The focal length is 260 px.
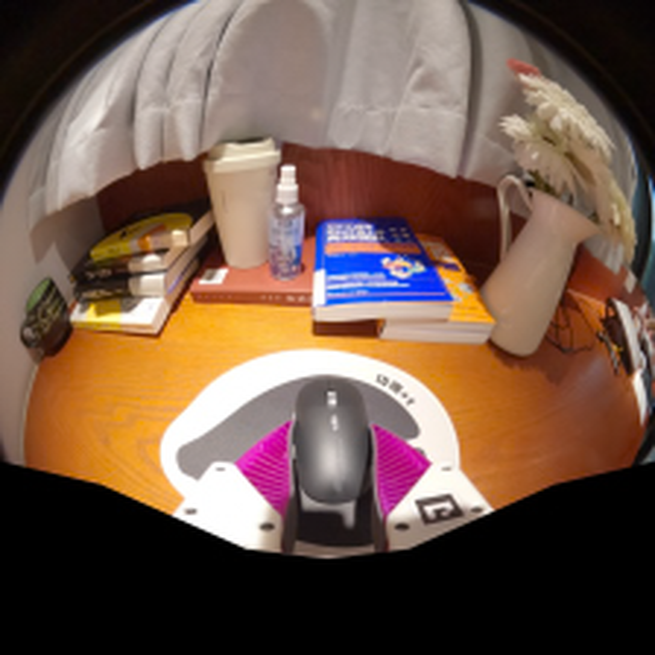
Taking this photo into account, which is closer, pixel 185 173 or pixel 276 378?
pixel 276 378

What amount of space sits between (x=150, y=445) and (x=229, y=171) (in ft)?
0.917

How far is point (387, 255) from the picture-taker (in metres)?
0.305

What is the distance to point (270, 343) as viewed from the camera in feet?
0.884

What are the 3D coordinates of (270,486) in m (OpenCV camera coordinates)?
(-0.023, 0.063, 0.085)

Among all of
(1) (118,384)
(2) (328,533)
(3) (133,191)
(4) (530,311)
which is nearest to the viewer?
(2) (328,533)

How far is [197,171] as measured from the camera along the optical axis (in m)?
0.310

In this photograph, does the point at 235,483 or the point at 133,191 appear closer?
the point at 235,483

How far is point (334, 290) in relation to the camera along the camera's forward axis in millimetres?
263

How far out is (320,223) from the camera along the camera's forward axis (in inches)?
15.33

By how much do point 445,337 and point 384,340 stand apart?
0.250 ft

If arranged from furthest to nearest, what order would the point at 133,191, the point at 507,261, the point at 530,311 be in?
the point at 133,191
the point at 507,261
the point at 530,311

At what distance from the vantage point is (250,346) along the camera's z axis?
10.40 inches

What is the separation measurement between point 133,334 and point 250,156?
25.6 centimetres

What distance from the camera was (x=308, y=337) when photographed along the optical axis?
0.278m

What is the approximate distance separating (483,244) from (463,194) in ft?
0.385

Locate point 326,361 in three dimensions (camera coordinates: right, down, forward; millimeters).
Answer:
(-2, 34, 256)

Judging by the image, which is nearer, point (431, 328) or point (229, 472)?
point (229, 472)

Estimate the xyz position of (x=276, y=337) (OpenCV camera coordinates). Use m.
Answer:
(-0.056, 0.012, 0.275)

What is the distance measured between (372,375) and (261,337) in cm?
12.5

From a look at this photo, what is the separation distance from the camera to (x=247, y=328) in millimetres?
280

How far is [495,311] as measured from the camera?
278 millimetres

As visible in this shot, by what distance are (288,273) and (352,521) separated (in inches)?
10.54
